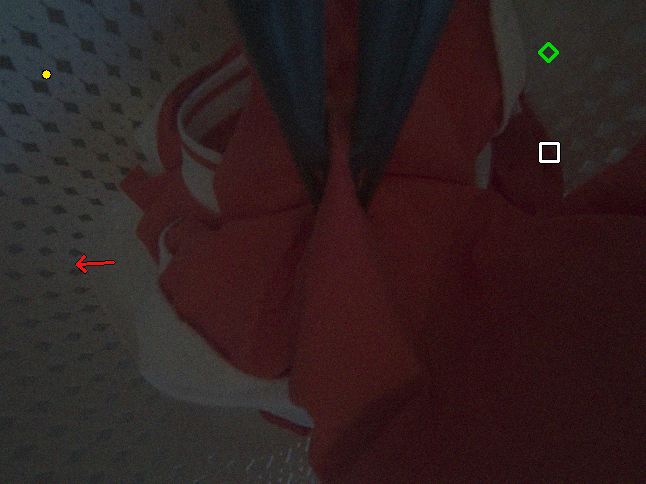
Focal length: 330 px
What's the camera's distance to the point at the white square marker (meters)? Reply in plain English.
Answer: Roughly 0.192 meters.
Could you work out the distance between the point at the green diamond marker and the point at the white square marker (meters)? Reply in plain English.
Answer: approx 0.055 meters
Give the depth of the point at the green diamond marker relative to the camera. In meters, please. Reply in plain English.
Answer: I'd say 0.166 meters.
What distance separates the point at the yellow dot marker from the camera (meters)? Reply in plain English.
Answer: It's roughly 0.134 meters from the lens.
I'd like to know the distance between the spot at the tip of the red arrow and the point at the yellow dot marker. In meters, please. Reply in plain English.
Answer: roughly 0.087 meters
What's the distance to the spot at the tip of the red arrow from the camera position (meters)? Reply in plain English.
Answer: I'd estimate 0.165 meters.
